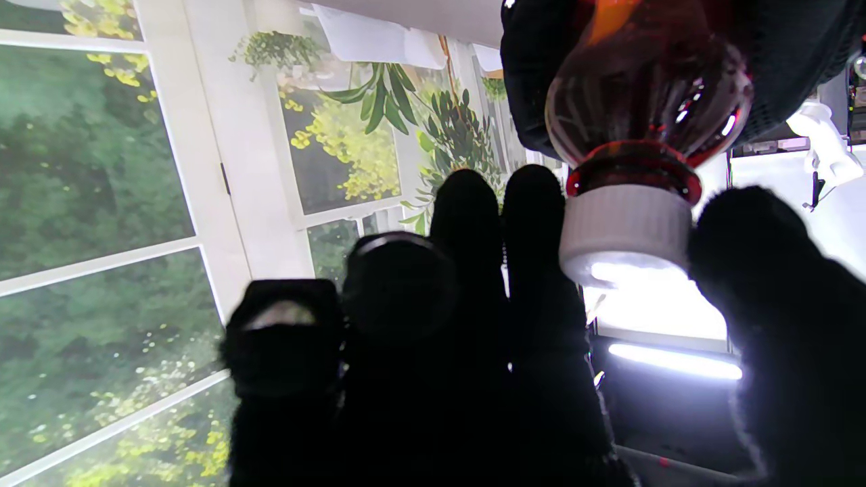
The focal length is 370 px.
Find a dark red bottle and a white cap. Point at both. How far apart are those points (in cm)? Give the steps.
Dark red bottle: pixel (645, 94), depth ≈ 8.7 cm
White cap: pixel (625, 234), depth ≈ 7.6 cm
Gap in the image plane ≈ 3.5 cm
Depth gap = 8.7 - 7.6 = 1.1 cm
Straight-line distance = √(gap in the image plane² + depth gap²) = √(3.5² + 1.1²) = 3.7 cm
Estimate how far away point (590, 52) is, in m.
0.093
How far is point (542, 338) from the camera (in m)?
0.098
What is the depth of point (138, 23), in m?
0.374
